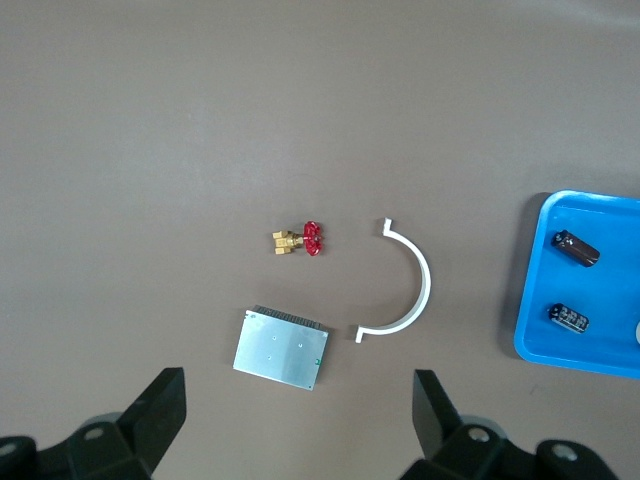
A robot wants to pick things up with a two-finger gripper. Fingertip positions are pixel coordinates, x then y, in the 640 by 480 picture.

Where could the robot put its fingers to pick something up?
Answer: [[560, 260], [580, 234]]

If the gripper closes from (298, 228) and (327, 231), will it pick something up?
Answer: Yes

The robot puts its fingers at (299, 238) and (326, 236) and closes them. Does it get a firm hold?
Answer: Yes

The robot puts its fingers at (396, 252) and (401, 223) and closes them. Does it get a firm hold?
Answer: Yes

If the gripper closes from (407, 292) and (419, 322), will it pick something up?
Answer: Yes

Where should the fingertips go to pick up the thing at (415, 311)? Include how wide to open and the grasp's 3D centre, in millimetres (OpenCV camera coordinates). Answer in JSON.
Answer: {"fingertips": [[412, 289], [432, 294]], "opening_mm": 32, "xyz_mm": [156, 74, 607]}

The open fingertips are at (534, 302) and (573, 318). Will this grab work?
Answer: No

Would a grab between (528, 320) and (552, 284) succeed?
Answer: No

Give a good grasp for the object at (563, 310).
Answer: [[555, 329], [573, 303]]

